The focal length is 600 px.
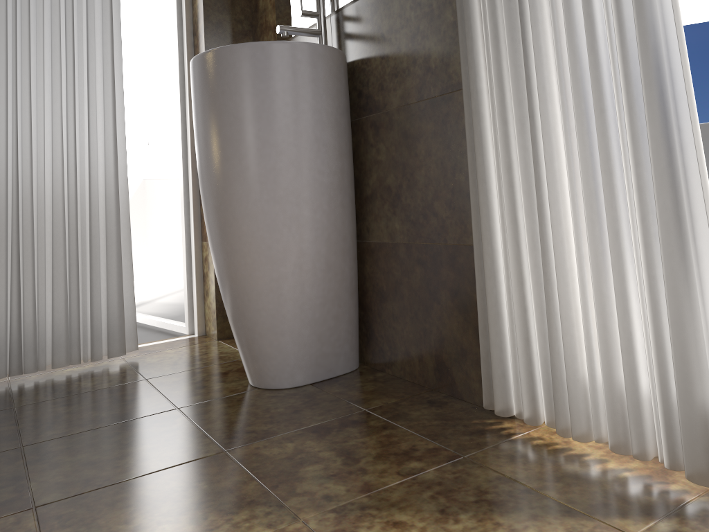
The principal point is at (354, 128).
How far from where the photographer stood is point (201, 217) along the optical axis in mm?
2371

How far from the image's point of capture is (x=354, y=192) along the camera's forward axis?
5.59ft

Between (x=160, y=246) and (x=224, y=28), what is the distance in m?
0.98

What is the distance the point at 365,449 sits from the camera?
115cm

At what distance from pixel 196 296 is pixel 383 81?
124 centimetres

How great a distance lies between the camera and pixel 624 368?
0.99 meters

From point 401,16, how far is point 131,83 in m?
1.77

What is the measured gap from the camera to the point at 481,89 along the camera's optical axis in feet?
4.20

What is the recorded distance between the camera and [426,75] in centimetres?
150

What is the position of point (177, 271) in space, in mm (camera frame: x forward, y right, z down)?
(2473, -731, 590)

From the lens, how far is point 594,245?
1.03 meters

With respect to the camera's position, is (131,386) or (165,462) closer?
(165,462)

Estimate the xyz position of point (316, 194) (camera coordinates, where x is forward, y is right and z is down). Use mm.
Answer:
(1556, -100, 173)

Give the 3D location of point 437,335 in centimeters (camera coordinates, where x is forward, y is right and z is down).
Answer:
(146, 20, 51)

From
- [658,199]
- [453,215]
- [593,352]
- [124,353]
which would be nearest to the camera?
[658,199]

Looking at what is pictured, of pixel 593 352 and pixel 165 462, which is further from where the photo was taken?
pixel 165 462

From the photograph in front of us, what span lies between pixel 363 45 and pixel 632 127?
0.91 m

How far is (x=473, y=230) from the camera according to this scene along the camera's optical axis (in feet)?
4.19

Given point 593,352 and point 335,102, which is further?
point 335,102

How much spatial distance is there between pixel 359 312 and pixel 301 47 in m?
0.79

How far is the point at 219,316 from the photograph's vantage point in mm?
2224

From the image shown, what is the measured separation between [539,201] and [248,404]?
879 millimetres

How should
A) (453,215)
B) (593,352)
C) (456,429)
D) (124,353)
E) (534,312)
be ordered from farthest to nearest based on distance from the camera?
(124,353), (453,215), (456,429), (534,312), (593,352)
